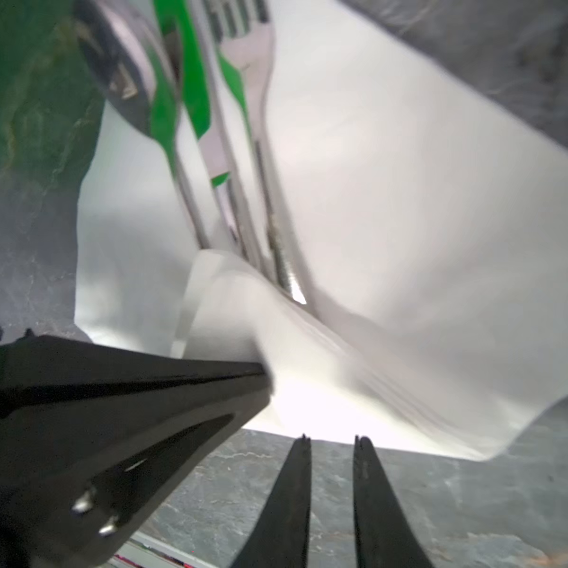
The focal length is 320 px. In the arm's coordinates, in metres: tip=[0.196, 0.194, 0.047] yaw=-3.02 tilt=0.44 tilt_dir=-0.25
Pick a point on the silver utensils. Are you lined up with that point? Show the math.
Silver utensils: pixel (260, 147)
Where the gripper would land: (360, 390)
Offset right in the picture ~ -0.039 m
Offset up in the picture ~ 0.082 m
Picture right, in the arm's axes = (cos(yaw), sin(yaw)) = (cos(-3.02), sin(-3.02)) = (-0.993, -0.121)
Picture up, in the arm's axes = (-sin(yaw), cos(yaw)) = (0.121, -0.993)
Move = offset right * picture right + offset up * picture up = -0.039 * (-0.993, -0.121) + 0.082 * (0.121, -0.993) = (0.049, -0.077) m
Goal = tip + move = (0.196, 0.194) + (0.049, -0.077) = (0.245, 0.117) m
Length of the move = sqrt(0.049**2 + (-0.077)**2) = 0.091 m
Lined up (within 0.02 m)? 0.091 >= 0.02, so no
